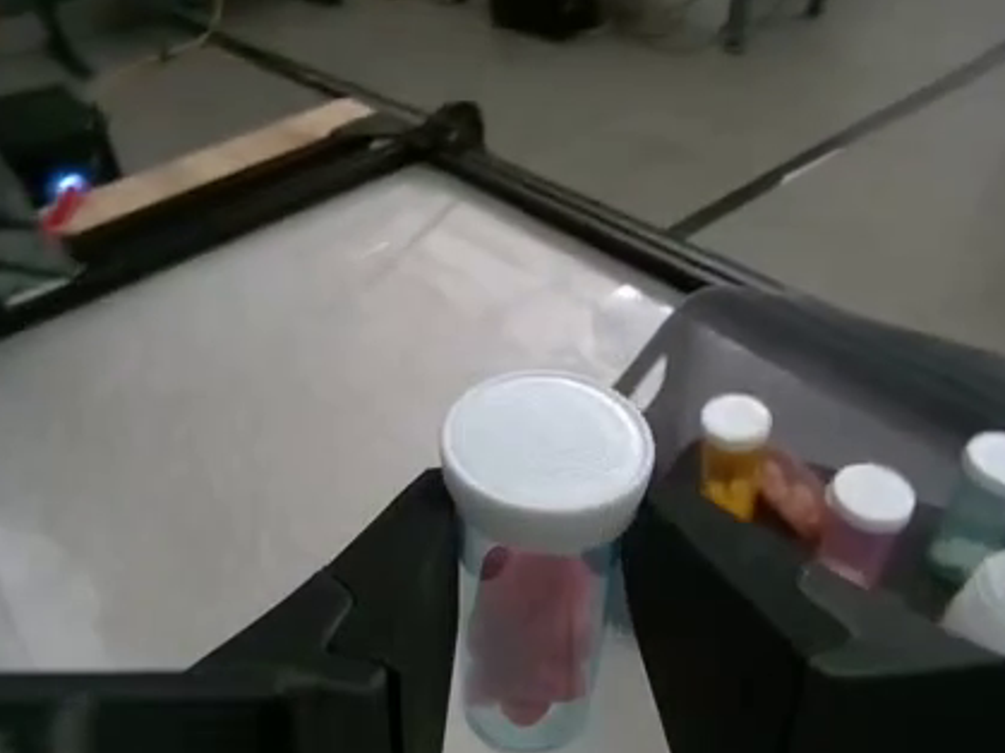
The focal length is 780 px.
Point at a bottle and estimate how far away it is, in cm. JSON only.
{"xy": [737, 418], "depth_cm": 29.9}
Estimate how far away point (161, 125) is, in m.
2.972
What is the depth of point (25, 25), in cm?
405.9
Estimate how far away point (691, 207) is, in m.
2.182
